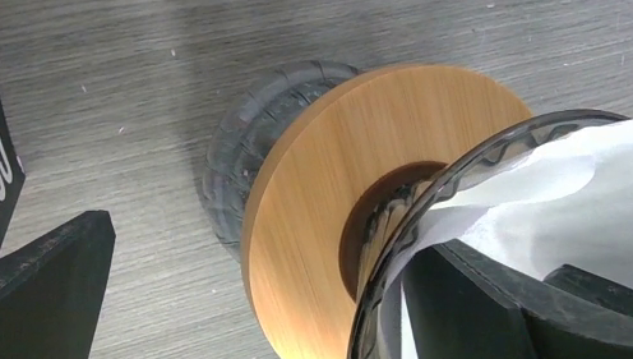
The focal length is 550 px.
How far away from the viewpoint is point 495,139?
0.394 feet

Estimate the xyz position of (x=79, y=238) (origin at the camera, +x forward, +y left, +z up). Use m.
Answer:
(0.120, 0.054, -0.013)

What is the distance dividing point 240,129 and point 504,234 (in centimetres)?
12.6

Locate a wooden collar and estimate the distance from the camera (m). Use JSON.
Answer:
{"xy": [333, 211], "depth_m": 0.176}

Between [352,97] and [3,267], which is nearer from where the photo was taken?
[3,267]

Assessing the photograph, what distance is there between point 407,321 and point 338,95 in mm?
69

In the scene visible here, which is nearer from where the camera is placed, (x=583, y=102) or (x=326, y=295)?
(x=326, y=295)

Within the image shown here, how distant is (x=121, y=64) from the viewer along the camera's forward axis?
0.783 feet

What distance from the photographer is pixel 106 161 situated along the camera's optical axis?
24.7 cm

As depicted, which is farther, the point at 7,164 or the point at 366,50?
the point at 366,50

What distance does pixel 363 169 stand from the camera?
0.18 m

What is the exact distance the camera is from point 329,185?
0.17 m

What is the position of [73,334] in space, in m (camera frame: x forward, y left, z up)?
(0.117, 0.054, -0.034)

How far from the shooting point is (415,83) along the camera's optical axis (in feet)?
0.57

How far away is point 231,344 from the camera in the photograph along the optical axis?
298 millimetres

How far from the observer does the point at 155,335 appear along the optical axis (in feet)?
0.92

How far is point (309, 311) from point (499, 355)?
98 mm

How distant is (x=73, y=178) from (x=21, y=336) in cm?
16.7
